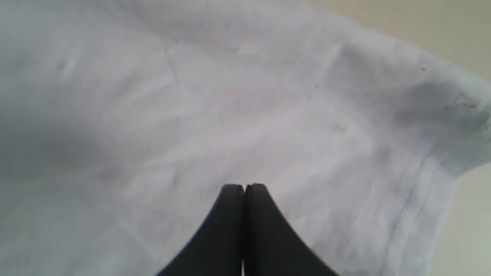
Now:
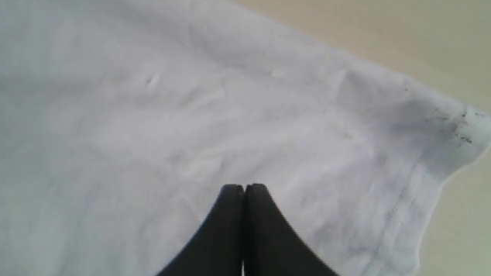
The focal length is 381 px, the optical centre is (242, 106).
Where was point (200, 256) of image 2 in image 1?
on the gripper
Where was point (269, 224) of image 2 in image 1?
on the gripper
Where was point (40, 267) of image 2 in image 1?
out of view
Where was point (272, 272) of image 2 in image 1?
on the gripper
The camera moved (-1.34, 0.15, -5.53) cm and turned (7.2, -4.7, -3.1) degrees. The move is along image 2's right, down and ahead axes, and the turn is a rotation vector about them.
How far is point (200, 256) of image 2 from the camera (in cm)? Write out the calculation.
In image 1: it moves with the camera, so can't triangulate
Depth: about 7.7 cm
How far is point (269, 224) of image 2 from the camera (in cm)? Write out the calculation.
In image 1: it moves with the camera, so can't triangulate
Depth: about 9.1 cm
